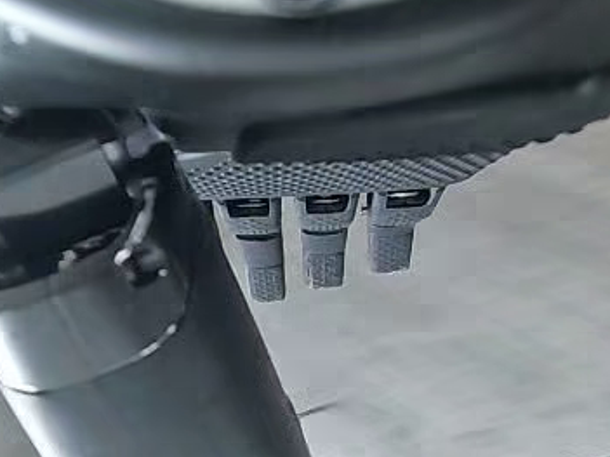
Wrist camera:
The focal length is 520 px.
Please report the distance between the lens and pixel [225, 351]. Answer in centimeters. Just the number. 6.1
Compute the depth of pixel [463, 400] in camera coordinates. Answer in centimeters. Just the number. 60.4
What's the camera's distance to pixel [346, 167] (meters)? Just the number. 0.090
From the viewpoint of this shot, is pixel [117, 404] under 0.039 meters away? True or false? false
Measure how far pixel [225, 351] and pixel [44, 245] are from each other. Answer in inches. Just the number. 0.9
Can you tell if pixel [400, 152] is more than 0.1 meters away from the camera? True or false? false
